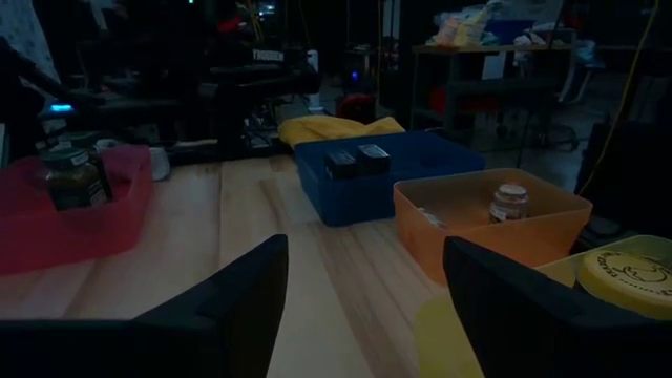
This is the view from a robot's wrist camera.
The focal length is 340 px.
How far are the gripper fingertips from the small jar at (509, 205), in cm? Answer: 35.3cm
